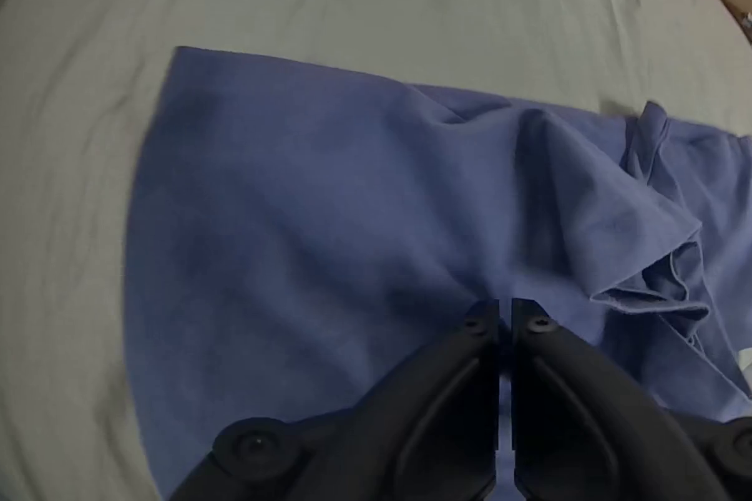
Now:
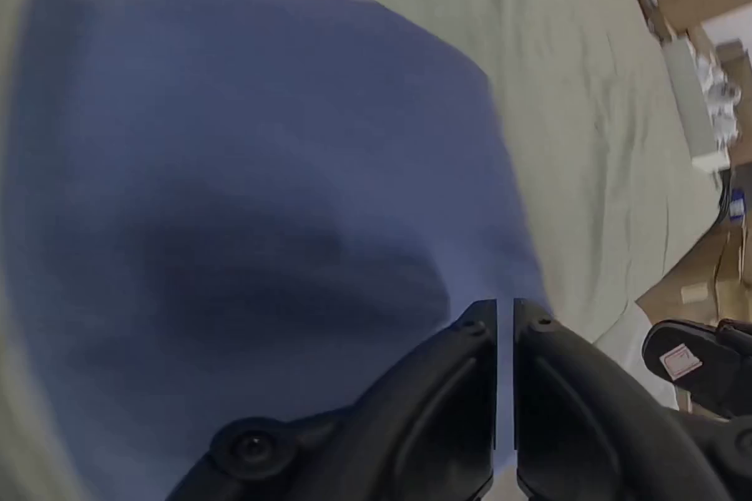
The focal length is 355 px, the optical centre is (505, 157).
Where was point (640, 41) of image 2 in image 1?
[748, 64]
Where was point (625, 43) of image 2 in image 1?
[735, 71]
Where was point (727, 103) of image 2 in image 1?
out of view
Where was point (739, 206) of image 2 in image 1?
out of view
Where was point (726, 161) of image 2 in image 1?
out of view
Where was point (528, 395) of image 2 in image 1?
on the gripper
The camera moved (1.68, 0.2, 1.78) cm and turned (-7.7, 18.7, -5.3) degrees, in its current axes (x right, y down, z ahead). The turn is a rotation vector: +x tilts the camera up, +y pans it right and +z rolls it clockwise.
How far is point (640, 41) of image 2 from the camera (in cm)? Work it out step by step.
In image 1: (748, 64)
Lens distortion: too large to triangulate
Depth: about 59.1 cm
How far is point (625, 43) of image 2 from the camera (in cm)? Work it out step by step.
In image 1: (735, 71)
Lens distortion: too large to triangulate
Depth: about 50.4 cm
